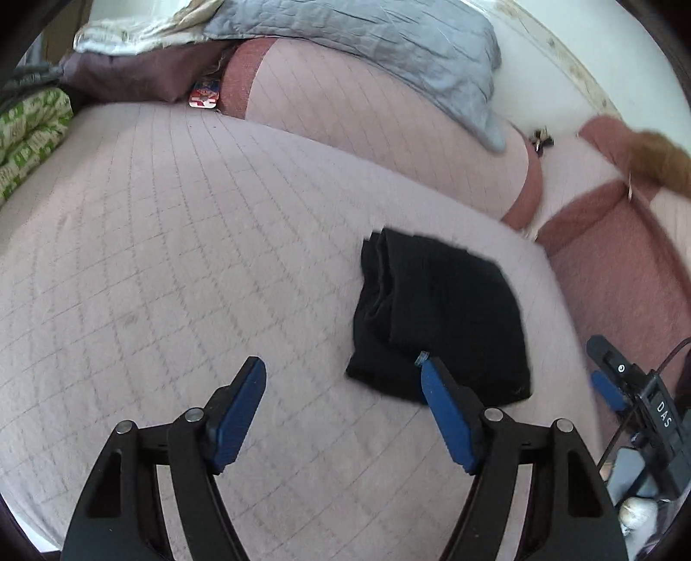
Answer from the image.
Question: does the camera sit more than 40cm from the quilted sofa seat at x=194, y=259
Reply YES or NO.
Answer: NO

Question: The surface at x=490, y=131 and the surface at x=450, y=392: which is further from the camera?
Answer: surface at x=490, y=131

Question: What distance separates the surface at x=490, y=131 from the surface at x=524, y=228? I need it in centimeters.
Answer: 30.4

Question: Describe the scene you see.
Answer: You are looking down at a pale, padded sofa with a folded piece of black fabric lying on its seat. Several cloths are draped or piled along the back and the left side, and the sofa has darker reddish trim. Black gripper fingers with blue pads are visible at the bottom, with a second gripper partly in view at the right.

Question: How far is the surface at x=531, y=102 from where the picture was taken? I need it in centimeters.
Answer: 51.3

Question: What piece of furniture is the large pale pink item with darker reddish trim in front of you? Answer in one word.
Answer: Sofa

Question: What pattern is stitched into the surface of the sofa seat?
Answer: It has a quilted pattern of crisscrossing lines that form small diamonds.

